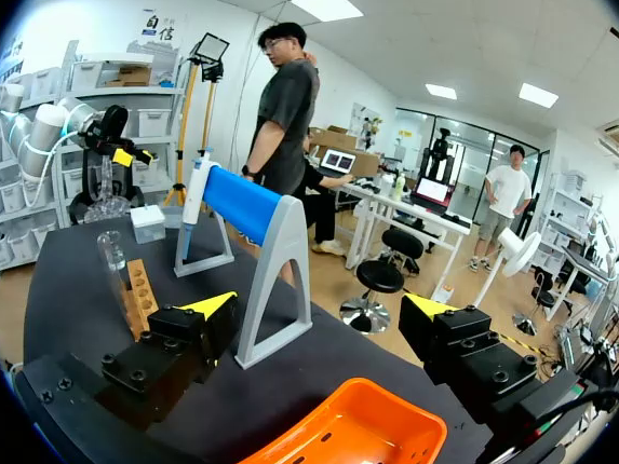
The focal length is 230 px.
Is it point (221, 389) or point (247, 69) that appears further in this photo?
point (247, 69)

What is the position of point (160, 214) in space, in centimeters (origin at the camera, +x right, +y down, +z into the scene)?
(-46.1, -4.7, 59.4)

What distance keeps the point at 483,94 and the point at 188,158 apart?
4654mm

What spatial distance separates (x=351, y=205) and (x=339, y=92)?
6.705 ft

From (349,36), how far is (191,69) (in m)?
2.231

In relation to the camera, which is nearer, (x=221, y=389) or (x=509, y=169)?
(x=221, y=389)

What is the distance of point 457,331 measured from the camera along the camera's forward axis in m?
0.081

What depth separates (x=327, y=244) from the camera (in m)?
2.296

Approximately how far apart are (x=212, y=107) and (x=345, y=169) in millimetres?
1619

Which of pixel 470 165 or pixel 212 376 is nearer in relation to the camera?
pixel 212 376

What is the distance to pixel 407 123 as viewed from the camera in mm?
5086

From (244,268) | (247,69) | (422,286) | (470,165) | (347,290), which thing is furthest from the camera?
(470,165)

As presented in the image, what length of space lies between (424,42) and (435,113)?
323.4 centimetres

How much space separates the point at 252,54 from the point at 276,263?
2.905 m

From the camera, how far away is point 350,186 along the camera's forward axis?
71.75 inches

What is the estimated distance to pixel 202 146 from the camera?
6.250 feet

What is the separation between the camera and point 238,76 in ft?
6.953

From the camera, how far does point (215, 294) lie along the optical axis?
1.497 ft

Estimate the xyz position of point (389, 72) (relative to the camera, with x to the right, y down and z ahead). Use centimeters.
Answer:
(148.5, -298.9, 333.8)

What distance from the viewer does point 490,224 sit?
2137mm

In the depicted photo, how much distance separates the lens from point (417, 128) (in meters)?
4.952

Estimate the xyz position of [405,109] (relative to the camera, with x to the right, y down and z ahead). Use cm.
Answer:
(252.0, -321.1, 500.0)

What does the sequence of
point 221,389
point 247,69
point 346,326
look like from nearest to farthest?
point 221,389
point 346,326
point 247,69
